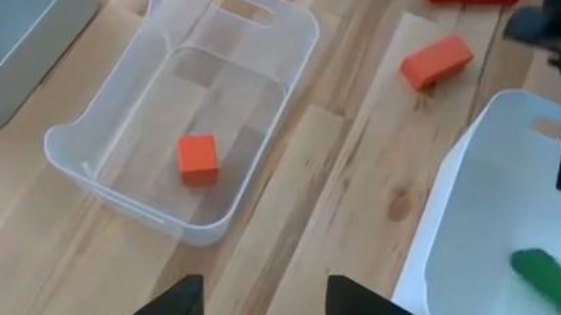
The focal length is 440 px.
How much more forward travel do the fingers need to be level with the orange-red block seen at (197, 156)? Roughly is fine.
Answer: 25 cm
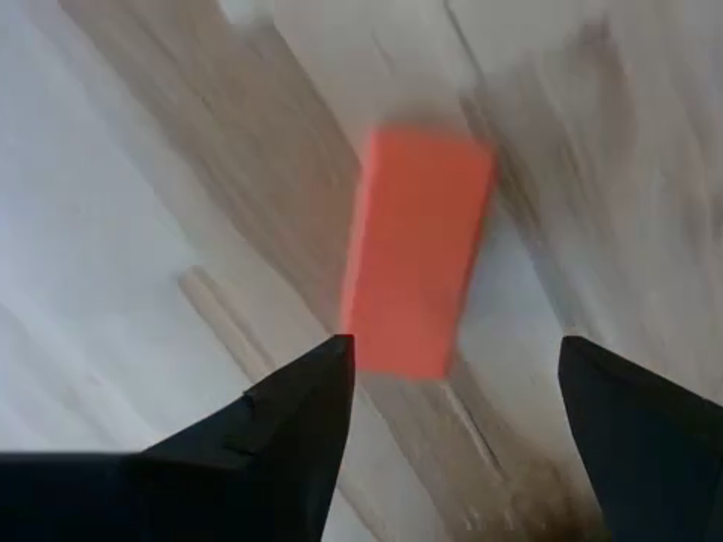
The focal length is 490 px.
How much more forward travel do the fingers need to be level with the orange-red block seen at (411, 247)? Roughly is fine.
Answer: 2 cm
